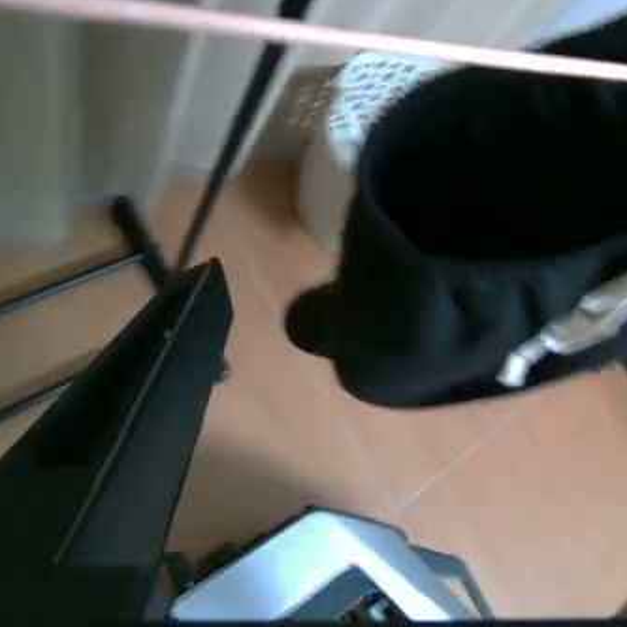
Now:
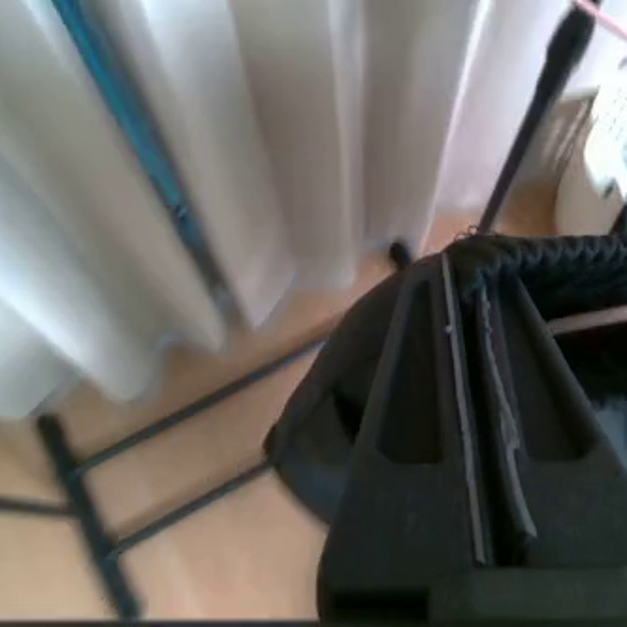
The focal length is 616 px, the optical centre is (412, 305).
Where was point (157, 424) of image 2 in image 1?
out of view
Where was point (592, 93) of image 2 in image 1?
[337, 67]
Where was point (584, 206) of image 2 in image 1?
[327, 184]
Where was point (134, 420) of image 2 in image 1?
out of view
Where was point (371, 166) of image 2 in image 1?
[89, 102]
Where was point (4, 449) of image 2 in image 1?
out of view
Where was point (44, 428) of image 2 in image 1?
out of view
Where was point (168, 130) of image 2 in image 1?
out of view
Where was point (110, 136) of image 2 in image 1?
out of view
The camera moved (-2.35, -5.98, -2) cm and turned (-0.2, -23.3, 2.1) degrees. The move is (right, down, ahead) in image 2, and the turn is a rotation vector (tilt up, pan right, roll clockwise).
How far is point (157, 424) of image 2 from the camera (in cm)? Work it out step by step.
In image 1: out of view, so can't triangulate
Estimated depth: about 119.4 cm
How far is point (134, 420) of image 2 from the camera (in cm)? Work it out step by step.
In image 1: out of view, so can't triangulate
Estimated depth: about 119.3 cm
